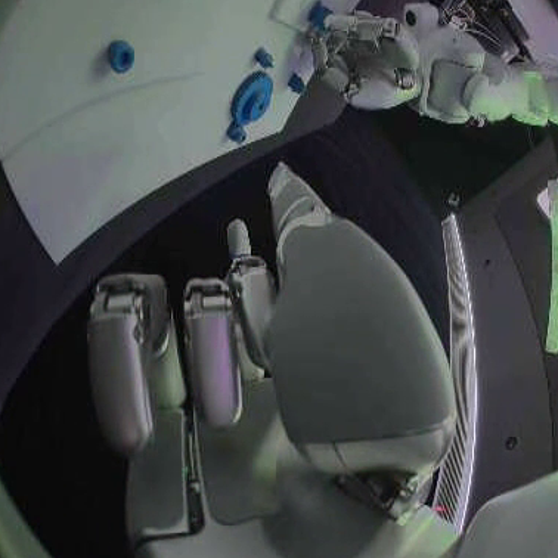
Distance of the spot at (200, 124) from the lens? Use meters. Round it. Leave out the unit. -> 0.18
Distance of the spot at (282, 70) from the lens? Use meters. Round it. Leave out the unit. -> 0.20
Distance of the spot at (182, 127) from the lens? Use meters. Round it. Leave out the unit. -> 0.16
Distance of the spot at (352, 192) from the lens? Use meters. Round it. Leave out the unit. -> 1.20
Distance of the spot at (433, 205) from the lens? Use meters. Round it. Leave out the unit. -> 1.90
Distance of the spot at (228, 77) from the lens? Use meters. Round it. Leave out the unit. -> 0.15
